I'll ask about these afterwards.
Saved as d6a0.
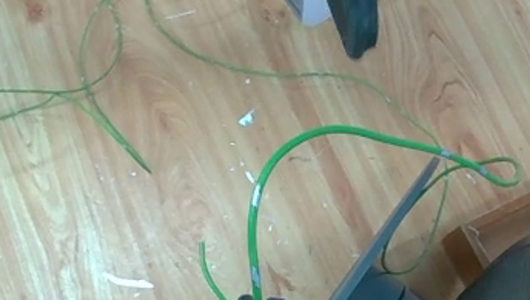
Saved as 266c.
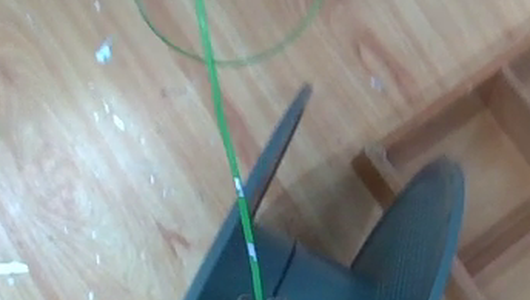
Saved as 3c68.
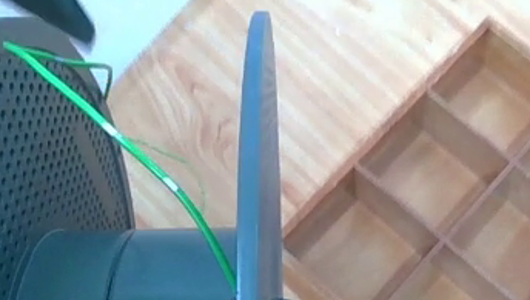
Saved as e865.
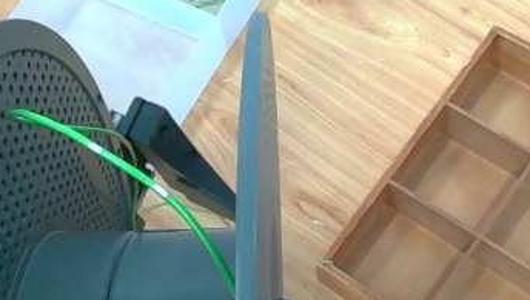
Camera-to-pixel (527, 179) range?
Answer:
21.4 inches.
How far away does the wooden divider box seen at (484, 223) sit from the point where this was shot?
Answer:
21.3 inches.
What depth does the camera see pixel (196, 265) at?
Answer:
6.4 inches.
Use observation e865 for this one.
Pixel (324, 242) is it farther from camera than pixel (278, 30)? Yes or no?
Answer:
No.
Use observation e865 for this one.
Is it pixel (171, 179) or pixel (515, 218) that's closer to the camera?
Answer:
Pixel (171, 179).
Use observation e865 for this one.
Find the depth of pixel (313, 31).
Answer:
25.4 inches.
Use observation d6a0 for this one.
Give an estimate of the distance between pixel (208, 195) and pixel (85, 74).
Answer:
4.9 inches.
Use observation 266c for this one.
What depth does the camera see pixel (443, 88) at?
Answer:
15.8 inches.
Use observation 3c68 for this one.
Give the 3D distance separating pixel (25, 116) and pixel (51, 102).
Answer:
0.6 inches.
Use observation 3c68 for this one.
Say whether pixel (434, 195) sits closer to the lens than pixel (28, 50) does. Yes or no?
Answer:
No.
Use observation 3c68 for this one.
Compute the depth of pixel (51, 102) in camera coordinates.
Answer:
7.0 inches.
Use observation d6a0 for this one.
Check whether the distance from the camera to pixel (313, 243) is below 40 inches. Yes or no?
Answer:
Yes.
